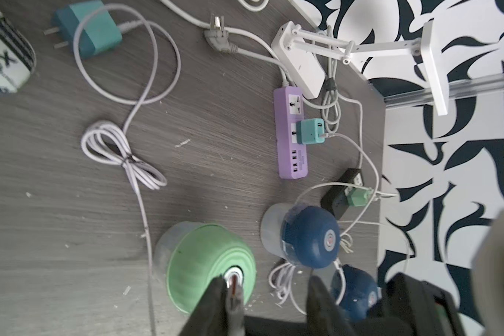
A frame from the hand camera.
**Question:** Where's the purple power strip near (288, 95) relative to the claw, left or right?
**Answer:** right

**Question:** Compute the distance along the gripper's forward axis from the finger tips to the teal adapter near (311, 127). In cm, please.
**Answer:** approximately 33.9 cm

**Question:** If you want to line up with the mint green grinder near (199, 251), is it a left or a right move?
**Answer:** left

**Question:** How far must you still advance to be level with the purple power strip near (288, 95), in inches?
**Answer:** approximately 15.1 in

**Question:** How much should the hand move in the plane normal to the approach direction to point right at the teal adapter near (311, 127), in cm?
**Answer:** 8.6 cm right and 7.2 cm down

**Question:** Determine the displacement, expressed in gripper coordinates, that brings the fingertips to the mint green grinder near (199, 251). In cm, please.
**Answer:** 6.0 cm left, 10.2 cm down and 11.2 cm forward

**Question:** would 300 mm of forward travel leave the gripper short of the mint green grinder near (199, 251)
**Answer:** no

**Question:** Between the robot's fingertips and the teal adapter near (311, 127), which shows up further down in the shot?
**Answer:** the robot's fingertips

